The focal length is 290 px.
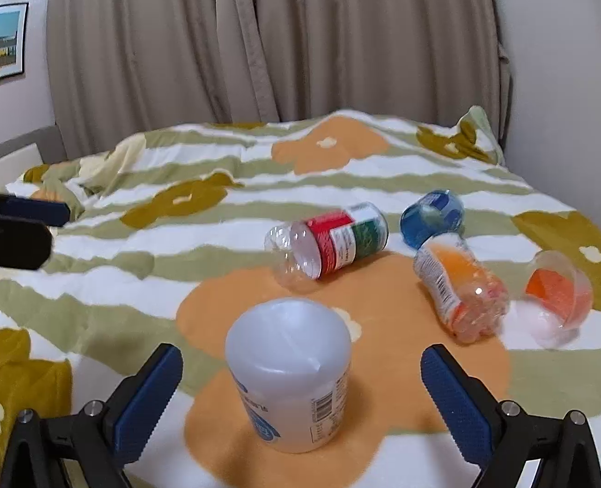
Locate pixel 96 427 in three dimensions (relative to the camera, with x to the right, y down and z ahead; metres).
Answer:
(-0.056, 0.049, 0.050)

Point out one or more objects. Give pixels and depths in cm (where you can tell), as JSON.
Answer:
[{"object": "red label", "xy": [327, 244], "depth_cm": 26.2}, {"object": "orange-labelled bottle", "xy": [460, 289], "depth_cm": 18.0}, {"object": "blue cup", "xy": [431, 218], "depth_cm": 29.5}, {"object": "flowered blanket", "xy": [253, 183]}, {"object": "white plastic cup", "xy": [290, 373], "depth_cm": 10.1}]

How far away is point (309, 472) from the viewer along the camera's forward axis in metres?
0.112

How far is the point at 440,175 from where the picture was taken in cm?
48.6

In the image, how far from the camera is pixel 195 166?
67.7cm

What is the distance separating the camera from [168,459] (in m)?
0.115

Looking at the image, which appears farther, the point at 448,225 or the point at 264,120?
the point at 264,120

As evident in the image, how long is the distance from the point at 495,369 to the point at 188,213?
464 mm

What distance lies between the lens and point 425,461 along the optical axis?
0.109 metres

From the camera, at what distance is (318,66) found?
88.1 centimetres

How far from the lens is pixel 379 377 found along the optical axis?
0.167 meters

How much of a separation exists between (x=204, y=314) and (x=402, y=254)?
21.5 centimetres

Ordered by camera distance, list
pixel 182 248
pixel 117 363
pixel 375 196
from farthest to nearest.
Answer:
1. pixel 375 196
2. pixel 182 248
3. pixel 117 363

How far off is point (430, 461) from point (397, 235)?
0.901 feet

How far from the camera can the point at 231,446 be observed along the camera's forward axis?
127mm

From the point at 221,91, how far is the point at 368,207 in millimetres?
963

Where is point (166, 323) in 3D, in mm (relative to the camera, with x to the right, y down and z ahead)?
(-119, 69, 226)

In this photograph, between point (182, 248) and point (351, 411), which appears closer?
point (351, 411)
